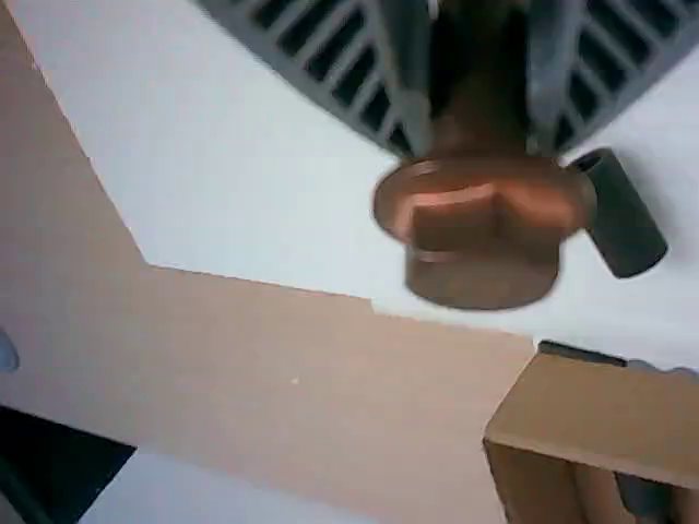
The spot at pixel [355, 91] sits 82 millimetres from the camera.
